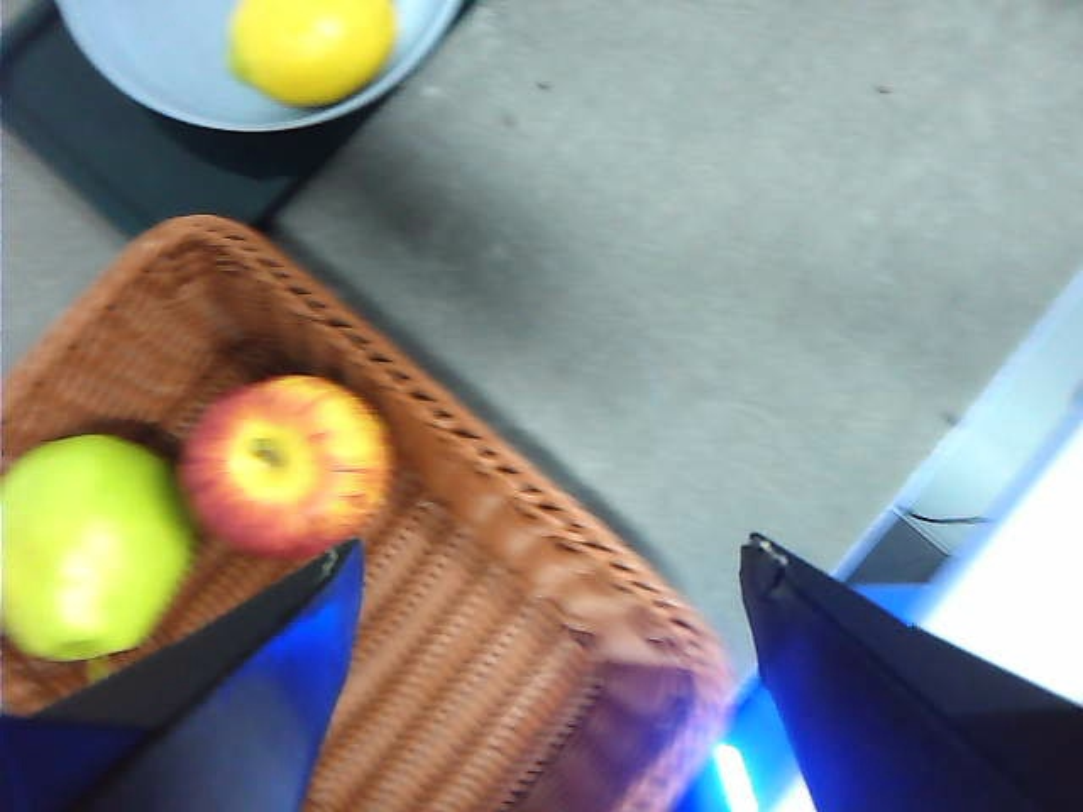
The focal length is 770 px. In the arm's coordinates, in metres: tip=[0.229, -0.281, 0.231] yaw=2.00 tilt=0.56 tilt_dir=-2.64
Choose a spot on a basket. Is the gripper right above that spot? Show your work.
Basket: at (510, 560)
Spot straight below the gripper: (573, 561)
Gap right in the picture: about -0.029 m
Gap up in the picture: about 0.000 m
Picture right, in the arm's axes = (cos(yaw), sin(yaw)) = (cos(2.00), sin(2.00)) = (-0.416, 0.909)
Picture up, in the arm's axes = (-sin(yaw), cos(yaw)) = (-0.909, -0.416)
Move = gap right * picture right + gap up * picture up = -0.029 * (-0.416, 0.909) + 0.000 * (-0.909, -0.416) = (0.012, -0.026) m
Goal = tip + move = (0.229, -0.281) + (0.012, -0.026) = (0.241, -0.307) m
Distance to move = sqrt(0.012^2 + (-0.026)^2) = 0.029 m
Lined up (within 0.02 m)? 0.029 >= 0.02, so no
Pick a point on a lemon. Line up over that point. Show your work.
Lemon: at (313, 41)
Spot straight below the gripper: (573, 561)
Gap right in the picture: about -0.110 m
Gap up in the picture: about 0.222 m
Picture right, in the arm's axes = (cos(yaw), sin(yaw)) = (cos(2.00), sin(2.00)) = (-0.416, 0.909)
Picture up, in the arm's axes = (-sin(yaw), cos(yaw)) = (-0.909, -0.416)
Move = gap right * picture right + gap up * picture up = -0.110 * (-0.416, 0.909) + 0.222 * (-0.909, -0.416) = (-0.156, -0.192) m
Goal = tip + move = (0.229, -0.281) + (-0.156, -0.192) = (0.073, -0.473) m
Distance to move = sqrt((-0.156)^2 + (-0.192)^2) = 0.247 m
Lined up before the move (within 0.02 m)? 0.247 >= 0.02, so no
